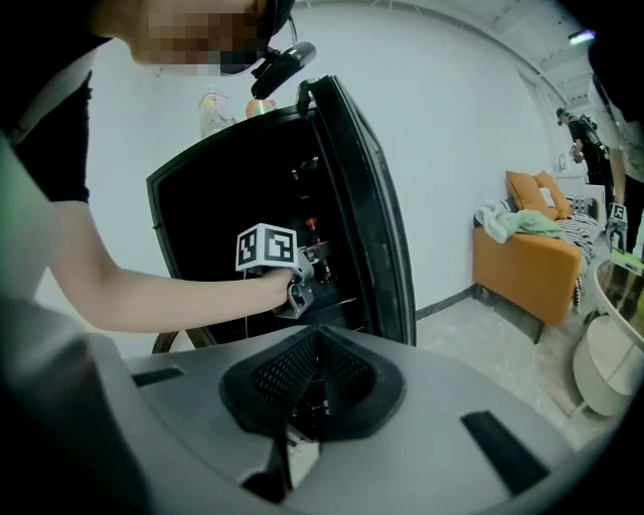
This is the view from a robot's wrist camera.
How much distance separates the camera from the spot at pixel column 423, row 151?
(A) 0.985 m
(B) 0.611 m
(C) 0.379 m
B
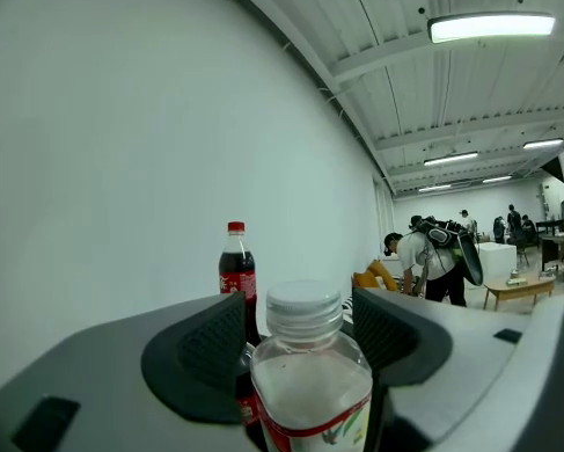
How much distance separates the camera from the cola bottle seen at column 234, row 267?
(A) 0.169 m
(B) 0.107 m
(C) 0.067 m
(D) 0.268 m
D
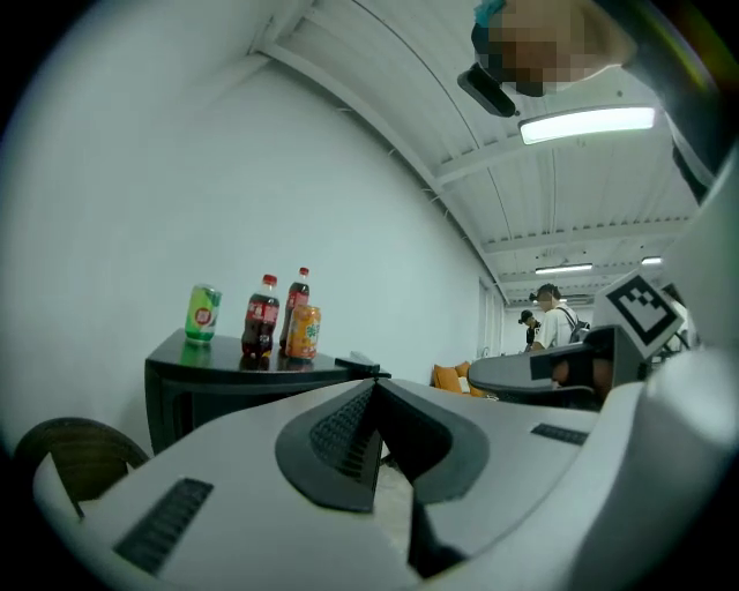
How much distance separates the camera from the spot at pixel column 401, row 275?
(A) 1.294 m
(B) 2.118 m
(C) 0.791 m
A
